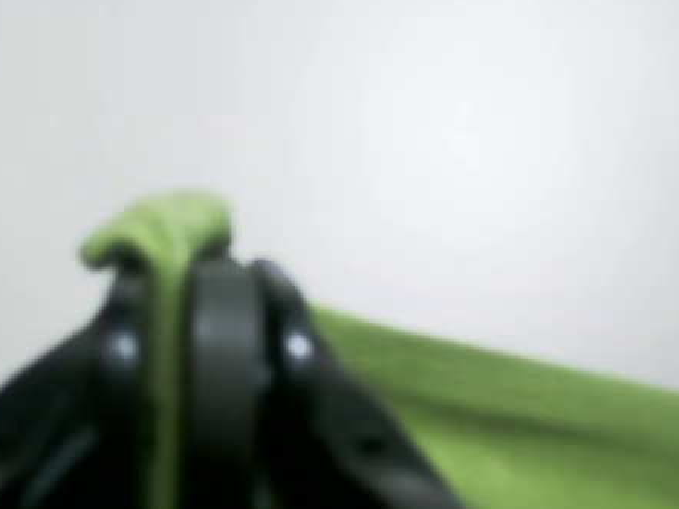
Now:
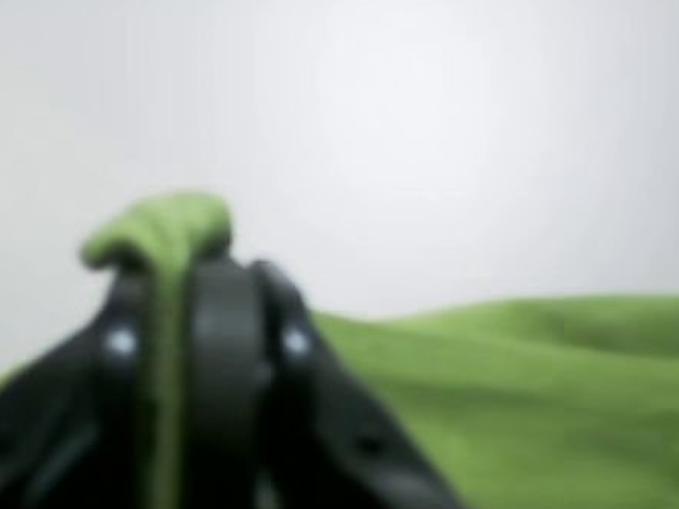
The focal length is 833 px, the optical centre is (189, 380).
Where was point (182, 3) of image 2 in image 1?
[302, 193]
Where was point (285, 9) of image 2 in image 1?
[407, 215]
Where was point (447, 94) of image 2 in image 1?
[566, 329]
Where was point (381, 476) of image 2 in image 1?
on the gripper
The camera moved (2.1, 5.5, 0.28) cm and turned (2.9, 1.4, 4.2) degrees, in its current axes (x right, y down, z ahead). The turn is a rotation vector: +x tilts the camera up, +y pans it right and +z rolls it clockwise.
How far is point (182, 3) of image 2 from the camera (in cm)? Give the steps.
In image 1: (302, 193)
Lens distortion: small
Without the rotation = (302, 193) rotated by (-2.9, -1.4, -4.2) degrees = (268, 230)
Disparity in y = 230 − 3 = 227 px
Pixels from centre = 230 − 380 = -150 px
Depth = (focal length × move down − pixels from centre × move ahead) ÷ disparity = (833 × 5.5 − (-150) × 0.28) ÷ 227 = (4581.5 − (-42)) ÷ 227 = 4623.5 ÷ 227 = 20.4 cm
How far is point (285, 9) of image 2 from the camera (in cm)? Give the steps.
In image 1: (407, 215)
Lens distortion: small
Without the rotation = (407, 215) rotated by (-2.9, -1.4, -4.2) degrees = (373, 245)
Disparity in y = 245 − 9 = 236 px
Pixels from centre = 245 − 380 = -135 px
Depth = (focal length × move down − pixels from centre × move ahead) ÷ disparity = (833 × 5.5 − (-135) × 0.28) ÷ 236 = (4581.5 − (-37.8)) ÷ 236 = 4619.3 ÷ 236 = 19.6 cm
